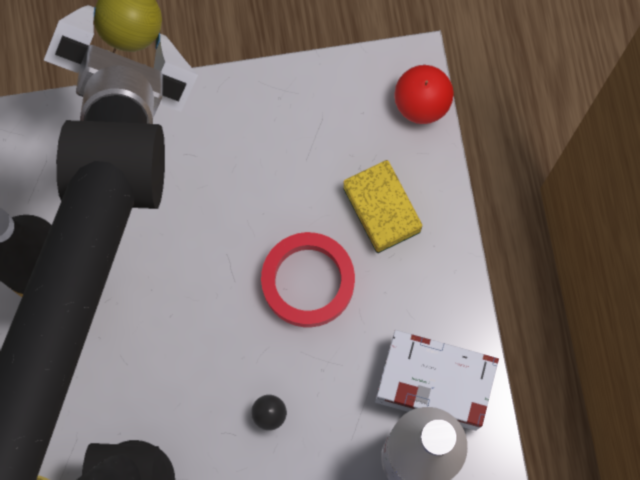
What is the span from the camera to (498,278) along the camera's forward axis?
7.512 feet

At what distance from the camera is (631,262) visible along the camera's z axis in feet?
5.87

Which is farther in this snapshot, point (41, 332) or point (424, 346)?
point (424, 346)

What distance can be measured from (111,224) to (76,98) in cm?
62.9

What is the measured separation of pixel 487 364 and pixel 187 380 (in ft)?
1.11

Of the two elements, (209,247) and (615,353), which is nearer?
(209,247)

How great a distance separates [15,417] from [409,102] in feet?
2.49

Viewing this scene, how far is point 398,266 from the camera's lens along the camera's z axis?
54.93 inches

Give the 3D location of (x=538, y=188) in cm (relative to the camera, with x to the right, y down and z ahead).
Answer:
(42.3, -10.0, 233.1)

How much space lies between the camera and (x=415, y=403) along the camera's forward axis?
1297 mm

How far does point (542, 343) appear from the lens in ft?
7.41

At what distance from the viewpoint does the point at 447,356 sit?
130.8cm

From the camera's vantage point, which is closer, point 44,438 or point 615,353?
point 44,438

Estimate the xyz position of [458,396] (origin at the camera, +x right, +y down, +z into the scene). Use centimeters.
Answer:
(14.9, 16.9, 129.8)

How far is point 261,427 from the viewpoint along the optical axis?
1326mm

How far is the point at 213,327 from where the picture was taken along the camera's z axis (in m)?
1.38

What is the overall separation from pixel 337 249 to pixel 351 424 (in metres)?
0.20

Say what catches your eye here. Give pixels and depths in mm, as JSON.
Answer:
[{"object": "bottle", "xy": [425, 446], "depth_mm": 1049}]
